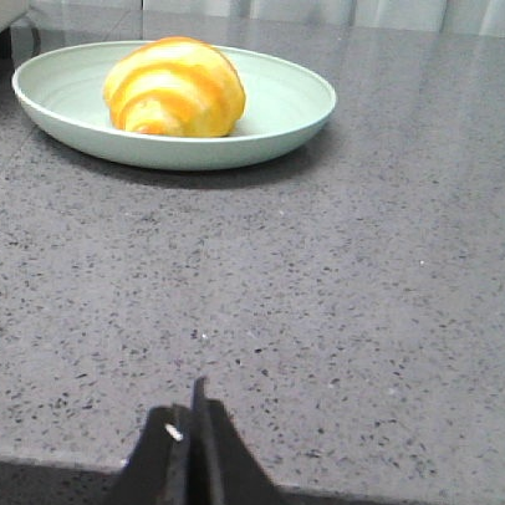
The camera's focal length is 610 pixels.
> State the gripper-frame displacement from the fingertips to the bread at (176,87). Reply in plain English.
0.5 cm left, 5.4 cm up and 24.1 cm forward, relative to the hand.
